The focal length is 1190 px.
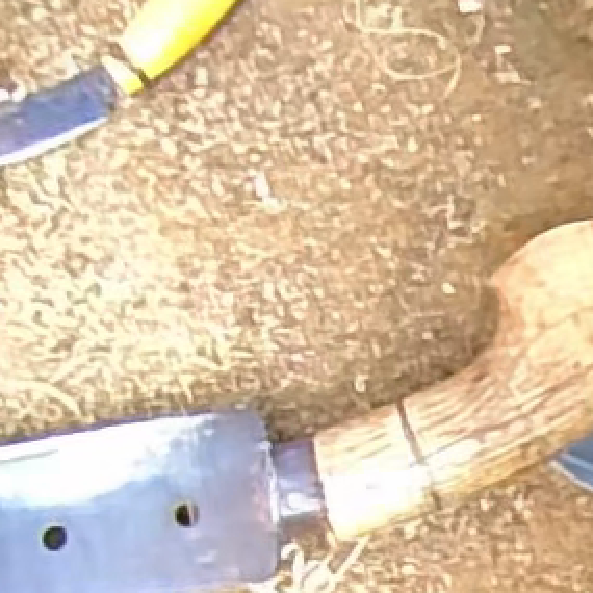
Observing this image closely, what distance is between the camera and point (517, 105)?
572 mm

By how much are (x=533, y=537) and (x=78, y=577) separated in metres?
0.183

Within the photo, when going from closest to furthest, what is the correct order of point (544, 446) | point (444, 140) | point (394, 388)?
point (544, 446) → point (394, 388) → point (444, 140)

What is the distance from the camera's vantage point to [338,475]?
43.8 centimetres

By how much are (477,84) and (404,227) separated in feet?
0.286

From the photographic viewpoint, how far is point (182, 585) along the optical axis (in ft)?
1.486

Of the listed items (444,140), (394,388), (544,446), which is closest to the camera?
(544,446)

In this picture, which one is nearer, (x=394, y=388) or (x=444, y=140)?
(x=394, y=388)

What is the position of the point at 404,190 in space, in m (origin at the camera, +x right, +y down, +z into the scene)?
(0.051, -0.050, 0.556)

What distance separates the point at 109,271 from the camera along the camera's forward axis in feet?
1.787

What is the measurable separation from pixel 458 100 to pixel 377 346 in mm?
137

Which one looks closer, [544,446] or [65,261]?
[544,446]

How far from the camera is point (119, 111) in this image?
0.583 meters

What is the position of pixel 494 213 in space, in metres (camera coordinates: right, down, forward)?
(0.091, -0.038, 0.547)

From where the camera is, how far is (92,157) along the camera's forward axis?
1.897 ft

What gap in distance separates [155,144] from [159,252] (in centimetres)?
6.2

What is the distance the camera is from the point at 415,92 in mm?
580

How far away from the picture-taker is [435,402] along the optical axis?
44.3cm

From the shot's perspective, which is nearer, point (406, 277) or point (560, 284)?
point (560, 284)

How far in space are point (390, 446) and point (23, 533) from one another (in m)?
0.148

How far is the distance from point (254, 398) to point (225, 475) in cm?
5.7

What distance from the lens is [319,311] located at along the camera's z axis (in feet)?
1.735

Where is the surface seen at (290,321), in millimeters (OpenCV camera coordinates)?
(-3, 11, 527)
